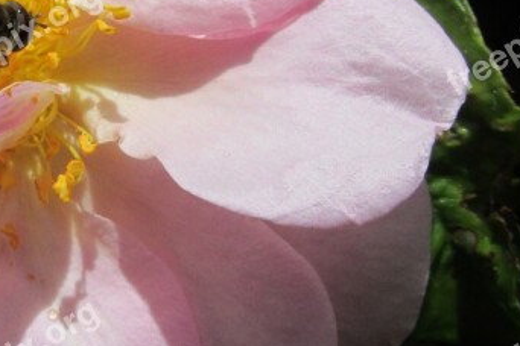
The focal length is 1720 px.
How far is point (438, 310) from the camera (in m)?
0.12
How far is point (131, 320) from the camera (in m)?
0.11
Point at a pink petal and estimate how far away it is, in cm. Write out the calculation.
Position in the image: (286, 105)
Edges: (85, 117), (462, 96)
Apparent size = √((462 − 85)² + (117 − 96)²) = 378 px
Real size ≈ 2.4 cm
Distance = focal length × real size ÷ apparent size = 1720 × 2.4 ÷ 378 = 10.9 cm
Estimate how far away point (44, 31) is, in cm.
12.0
